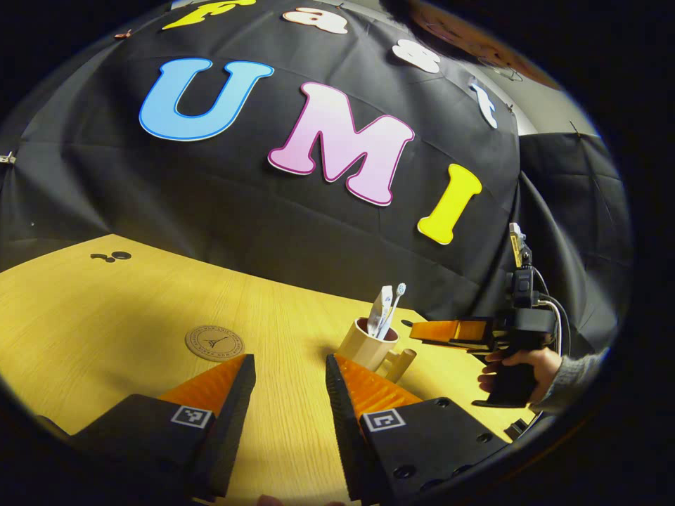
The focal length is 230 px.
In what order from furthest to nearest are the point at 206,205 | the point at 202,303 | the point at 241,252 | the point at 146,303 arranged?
the point at 241,252, the point at 206,205, the point at 202,303, the point at 146,303

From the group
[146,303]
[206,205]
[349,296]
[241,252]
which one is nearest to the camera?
[146,303]

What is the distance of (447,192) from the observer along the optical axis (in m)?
0.668

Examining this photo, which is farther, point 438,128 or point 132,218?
point 438,128

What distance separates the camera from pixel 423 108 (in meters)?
0.550

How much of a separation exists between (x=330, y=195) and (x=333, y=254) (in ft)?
0.622

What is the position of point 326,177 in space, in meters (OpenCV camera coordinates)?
(-0.021, -0.215, 0.536)

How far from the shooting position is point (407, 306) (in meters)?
0.818

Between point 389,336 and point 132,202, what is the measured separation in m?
0.702

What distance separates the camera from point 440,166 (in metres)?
0.633

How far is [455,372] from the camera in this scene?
0.420 meters

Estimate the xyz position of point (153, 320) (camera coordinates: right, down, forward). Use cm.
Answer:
(-26.8, 11.6, 23.8)

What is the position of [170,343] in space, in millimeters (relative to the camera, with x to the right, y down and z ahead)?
(-216, 139, 216)

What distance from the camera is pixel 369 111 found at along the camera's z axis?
1.670 ft

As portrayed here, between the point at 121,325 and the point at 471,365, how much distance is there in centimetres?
78.3

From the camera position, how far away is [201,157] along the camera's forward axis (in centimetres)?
42.1

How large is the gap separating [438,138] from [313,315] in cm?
71.4

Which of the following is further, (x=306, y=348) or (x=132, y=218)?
(x=132, y=218)

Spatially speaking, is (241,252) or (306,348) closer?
(306,348)

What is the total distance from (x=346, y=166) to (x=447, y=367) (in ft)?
2.031

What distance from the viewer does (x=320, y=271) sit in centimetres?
65.3

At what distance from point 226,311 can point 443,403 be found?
15.47 inches

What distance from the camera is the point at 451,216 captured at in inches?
27.72
